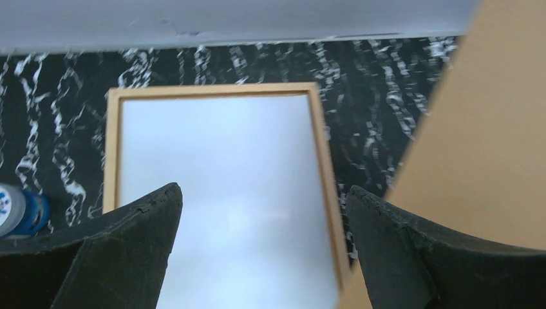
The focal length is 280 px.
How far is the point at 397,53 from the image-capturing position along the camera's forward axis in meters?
0.548

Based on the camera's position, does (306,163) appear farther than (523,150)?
Yes

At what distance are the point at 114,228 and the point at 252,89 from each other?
400 millimetres

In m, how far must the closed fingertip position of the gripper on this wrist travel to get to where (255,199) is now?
0.281

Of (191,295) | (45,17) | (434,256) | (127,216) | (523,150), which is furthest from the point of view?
(45,17)

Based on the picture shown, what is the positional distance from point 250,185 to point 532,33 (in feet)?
1.130

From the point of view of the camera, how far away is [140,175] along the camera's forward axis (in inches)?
16.11

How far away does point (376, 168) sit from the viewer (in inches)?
18.46

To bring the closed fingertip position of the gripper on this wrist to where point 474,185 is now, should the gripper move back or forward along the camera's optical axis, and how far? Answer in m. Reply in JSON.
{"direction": "forward", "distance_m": 0.036}

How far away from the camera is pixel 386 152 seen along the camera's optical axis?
48.0 cm

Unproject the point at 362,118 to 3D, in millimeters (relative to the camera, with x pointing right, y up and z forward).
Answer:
(168, 68, 494)

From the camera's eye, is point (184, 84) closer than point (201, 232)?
No

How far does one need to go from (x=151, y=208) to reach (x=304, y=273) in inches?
13.62

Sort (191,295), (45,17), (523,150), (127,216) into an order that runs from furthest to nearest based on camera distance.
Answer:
(45,17) > (191,295) > (523,150) > (127,216)

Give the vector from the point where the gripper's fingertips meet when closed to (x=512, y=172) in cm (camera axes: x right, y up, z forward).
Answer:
(15.7, 0.8, 2.4)

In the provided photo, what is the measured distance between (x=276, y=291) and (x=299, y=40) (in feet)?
1.424

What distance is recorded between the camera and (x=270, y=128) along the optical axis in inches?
18.01

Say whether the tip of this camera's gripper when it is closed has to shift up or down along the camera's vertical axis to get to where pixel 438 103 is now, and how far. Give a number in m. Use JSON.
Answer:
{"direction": "up", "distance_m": 0.056}

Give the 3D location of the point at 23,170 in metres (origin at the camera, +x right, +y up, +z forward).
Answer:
(-0.350, -0.019, 0.393)

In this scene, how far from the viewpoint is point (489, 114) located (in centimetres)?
18.1

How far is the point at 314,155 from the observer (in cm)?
45.8

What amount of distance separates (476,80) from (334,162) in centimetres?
28.4

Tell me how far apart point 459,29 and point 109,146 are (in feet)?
2.311

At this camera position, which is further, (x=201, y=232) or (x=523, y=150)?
(x=201, y=232)

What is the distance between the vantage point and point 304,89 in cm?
47.4

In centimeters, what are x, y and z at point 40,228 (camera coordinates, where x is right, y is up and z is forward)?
(-30.9, -9.7, 37.2)

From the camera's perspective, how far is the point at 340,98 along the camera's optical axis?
1.638 feet
